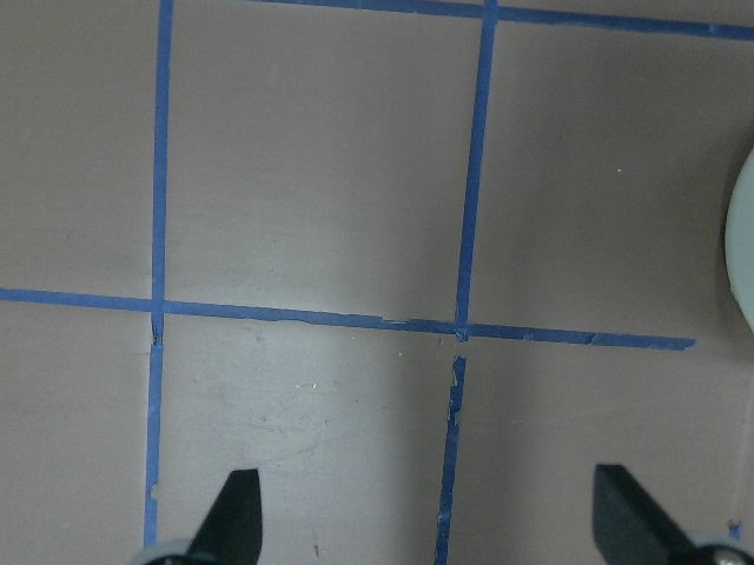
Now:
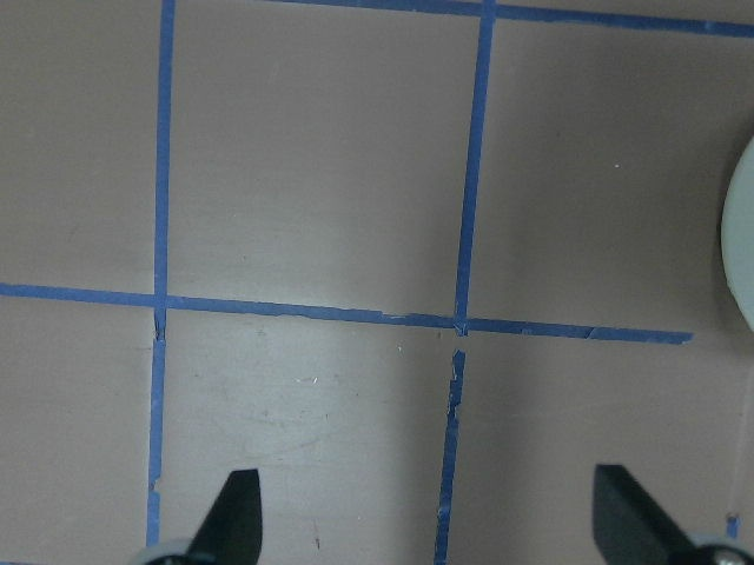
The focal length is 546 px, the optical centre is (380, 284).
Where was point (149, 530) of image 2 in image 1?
[146, 536]
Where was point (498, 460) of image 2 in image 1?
[499, 467]
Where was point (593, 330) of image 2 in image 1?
[594, 336]
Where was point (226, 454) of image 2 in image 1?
[224, 461]
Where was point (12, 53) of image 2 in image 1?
[7, 54]
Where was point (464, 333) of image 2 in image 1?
[465, 339]
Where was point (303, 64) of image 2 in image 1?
[302, 66]
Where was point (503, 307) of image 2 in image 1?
[504, 313]
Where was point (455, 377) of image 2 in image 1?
[455, 383]
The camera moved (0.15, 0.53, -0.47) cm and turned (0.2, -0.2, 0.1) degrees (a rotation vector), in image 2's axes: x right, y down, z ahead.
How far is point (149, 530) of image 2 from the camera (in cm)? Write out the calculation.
Match in image 1: (146, 536)
Lens distortion: small
Corrected for the turn = (146, 536) rotated by (-0.2, 0.2, -0.1) degrees = (148, 538)
Shift in y = 538 - 530 = 8 px, too small to triangulate
Depth ~ 45.7 cm
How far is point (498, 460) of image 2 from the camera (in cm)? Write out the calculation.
Match in image 1: (499, 467)
Lens distortion: small
Corrected for the turn = (499, 467) rotated by (-0.2, 0.2, -0.1) degrees = (501, 469)
Shift in y = 469 - 460 = 9 px, too small to triangulate
Depth ~ 44.7 cm
